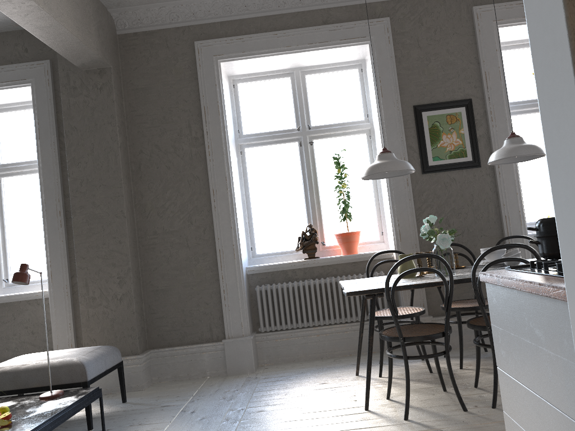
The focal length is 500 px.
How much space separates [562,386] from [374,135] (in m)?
3.64

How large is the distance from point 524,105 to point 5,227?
5.17m

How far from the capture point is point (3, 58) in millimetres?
4545

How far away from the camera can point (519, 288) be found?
1.54 metres

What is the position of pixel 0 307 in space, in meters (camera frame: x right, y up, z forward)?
(-2.87, -0.86, 4.63)

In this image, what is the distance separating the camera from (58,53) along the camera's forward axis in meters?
4.33

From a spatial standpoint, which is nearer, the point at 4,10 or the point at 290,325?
the point at 4,10

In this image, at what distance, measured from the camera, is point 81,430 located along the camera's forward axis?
327 cm

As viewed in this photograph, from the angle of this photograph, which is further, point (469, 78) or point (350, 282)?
point (469, 78)

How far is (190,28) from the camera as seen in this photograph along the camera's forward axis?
178 inches

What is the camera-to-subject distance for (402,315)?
3.65 metres

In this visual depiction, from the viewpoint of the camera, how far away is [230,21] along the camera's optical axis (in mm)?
4512

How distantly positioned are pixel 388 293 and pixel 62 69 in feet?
11.3

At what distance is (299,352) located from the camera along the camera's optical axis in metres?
4.53

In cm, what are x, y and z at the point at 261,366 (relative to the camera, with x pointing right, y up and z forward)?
(-43, -136, 450)

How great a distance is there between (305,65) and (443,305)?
258 cm

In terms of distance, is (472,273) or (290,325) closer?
(472,273)

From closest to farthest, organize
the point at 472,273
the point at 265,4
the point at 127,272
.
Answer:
1. the point at 472,273
2. the point at 127,272
3. the point at 265,4

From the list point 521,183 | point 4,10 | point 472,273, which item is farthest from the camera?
point 521,183

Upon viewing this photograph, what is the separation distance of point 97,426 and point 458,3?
14.6ft

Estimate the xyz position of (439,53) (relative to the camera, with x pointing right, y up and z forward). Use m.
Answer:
(1.17, 1.45, 4.45)

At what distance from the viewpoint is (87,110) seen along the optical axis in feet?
14.1

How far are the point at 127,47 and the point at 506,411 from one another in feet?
13.9
